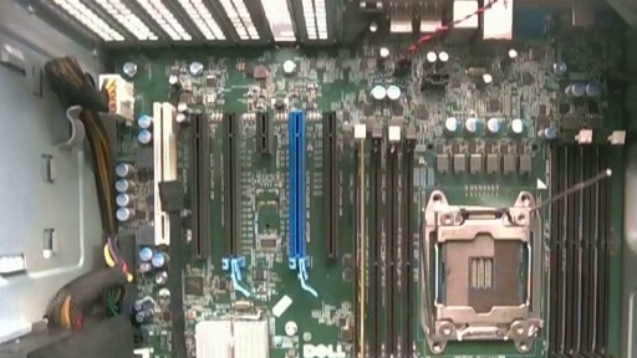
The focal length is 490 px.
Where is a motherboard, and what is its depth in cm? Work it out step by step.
Pixel: (375, 224)
Edge pixels: (138, 248), (618, 236)
Size in the image = √((618 - 138)² + (248 - 236)²) = 480 px
Actual size ≈ 31.0 cm
Depth = focal length · actual size / size in the image = 490 · 31.0 / 480 = 31.6 cm
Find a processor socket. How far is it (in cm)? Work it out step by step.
Pixel: (483, 251)
Edge pixels: (480, 206), (482, 339)
Size in the image = √((482 - 480)² + (339 - 206)²) = 133 px
Actual size ≈ 8.5 cm
Depth = focal length · actual size / size in the image = 490 · 8.5 / 133 = 31.3 cm
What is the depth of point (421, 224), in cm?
31.6
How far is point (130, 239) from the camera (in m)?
0.31
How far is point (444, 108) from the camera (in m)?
0.31
